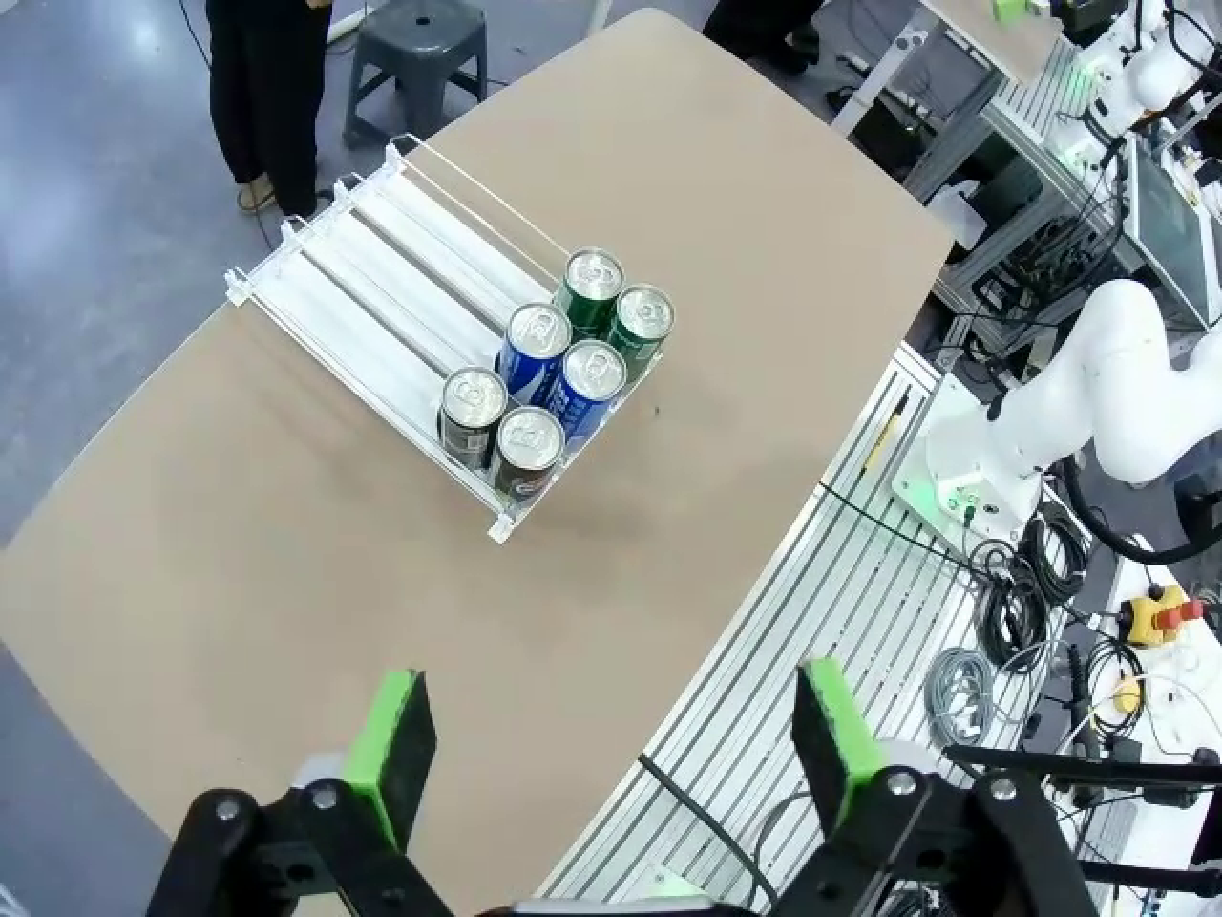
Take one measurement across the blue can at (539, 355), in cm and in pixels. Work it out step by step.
Real span: about 4.7 cm
Edges: (505, 342), (560, 364)
Apparent span = sqrt((560 - 505)^2 + (364 - 342)^2) = 59 px
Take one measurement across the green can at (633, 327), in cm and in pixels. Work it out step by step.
Real span: about 4.7 cm
Edges: (615, 316), (662, 345)
Apparent span = sqrt((662 - 615)^2 + (345 - 316)^2) = 55 px
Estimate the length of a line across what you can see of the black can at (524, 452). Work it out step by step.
Real span: about 4.8 cm
Edges: (497, 439), (553, 467)
Apparent span = sqrt((553 - 497)^2 + (467 - 439)^2) = 63 px
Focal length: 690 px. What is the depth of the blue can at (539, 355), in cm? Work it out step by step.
Distance from the camera = focal length * real span / apparent span = 690 * 4.7 / 59 = 55.0 cm
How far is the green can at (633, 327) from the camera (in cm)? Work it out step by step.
Distance from the camera = focal length * real span / apparent span = 690 * 4.7 / 55 = 59.0 cm
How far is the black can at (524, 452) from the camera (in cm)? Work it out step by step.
Distance from the camera = focal length * real span / apparent span = 690 * 4.8 / 63 = 52.6 cm
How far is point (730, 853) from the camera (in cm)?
70.4
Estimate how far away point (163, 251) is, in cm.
148.6
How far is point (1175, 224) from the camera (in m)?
1.481
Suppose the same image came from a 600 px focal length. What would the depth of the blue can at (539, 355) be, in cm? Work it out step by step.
Distance from the camera = focal length * real span / apparent span = 600 * 4.7 / 59 = 47.8 cm
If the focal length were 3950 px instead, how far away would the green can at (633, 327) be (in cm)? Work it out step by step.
Distance from the camera = focal length * real span / apparent span = 3950 * 4.7 / 55 = 337.5 cm
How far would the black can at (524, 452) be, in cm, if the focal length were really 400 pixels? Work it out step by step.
Distance from the camera = focal length * real span / apparent span = 400 * 4.8 / 63 = 30.5 cm
